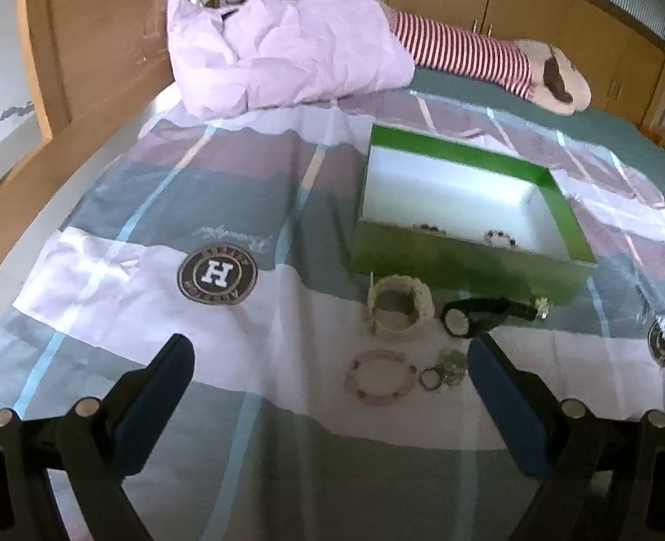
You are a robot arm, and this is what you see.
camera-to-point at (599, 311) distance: 13.6 inches.
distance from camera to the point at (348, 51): 23.5 inches.
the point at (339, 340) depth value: 11.8 inches.
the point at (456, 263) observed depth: 12.6 inches.
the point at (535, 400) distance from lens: 2.9 inches.
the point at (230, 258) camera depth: 13.6 inches.
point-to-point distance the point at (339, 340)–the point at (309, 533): 6.6 inches.
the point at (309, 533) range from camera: 7.5 inches.
